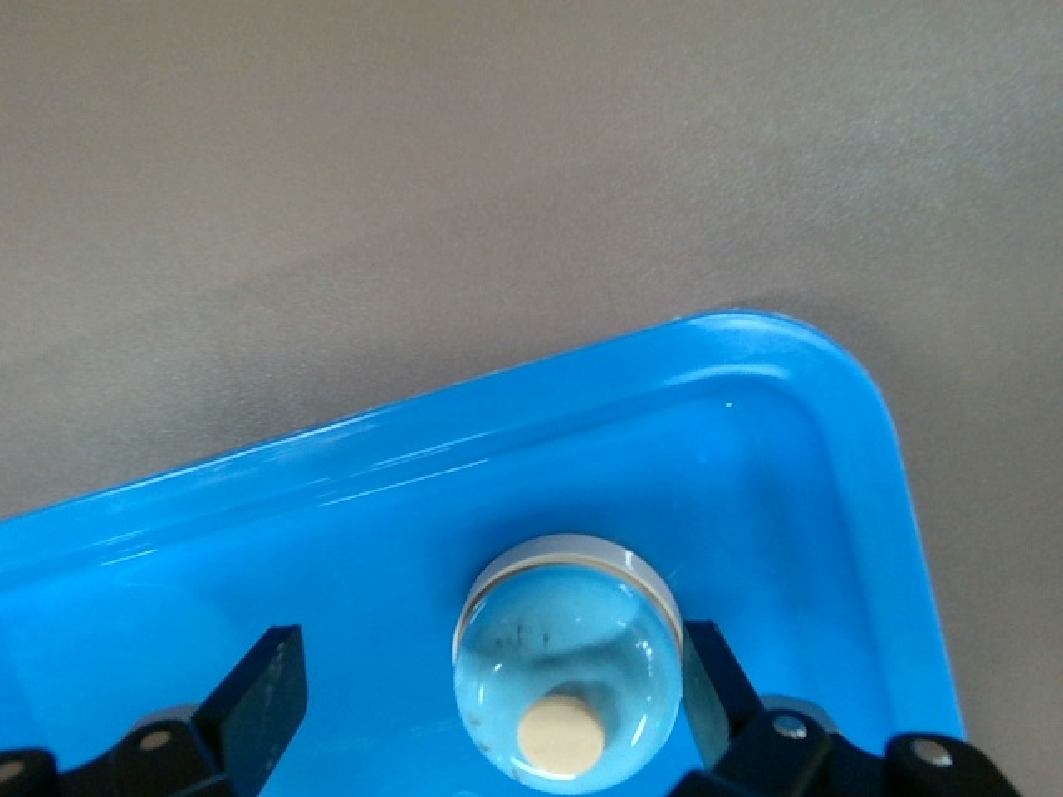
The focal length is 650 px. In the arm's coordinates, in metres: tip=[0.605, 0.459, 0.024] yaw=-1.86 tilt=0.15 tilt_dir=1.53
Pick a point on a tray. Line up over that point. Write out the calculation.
Tray: at (721, 444)
Spot straight below the gripper: (493, 635)
Offset right in the picture ≈ 0.059 m
Offset up in the picture ≈ 0.046 m
Picture right, in the arm's axes = (cos(yaw), sin(yaw)) = (cos(-1.86), sin(-1.86)) = (-0.285, -0.958)
Picture up, in the arm's axes = (-sin(yaw), cos(yaw)) = (0.958, -0.285)
Move = offset right × picture right + offset up × picture up = 0.059 × (-0.285, -0.958) + 0.046 × (0.958, -0.285) = (0.027, -0.070) m
Target = tip + move = (0.605, 0.459) + (0.027, -0.070) = (0.632, 0.389) m
Length of the move = √(0.027² + (-0.070)²) = 0.075 m
Lined up to begin with (within 0.02 m)? 0.075 ≥ 0.02, so no
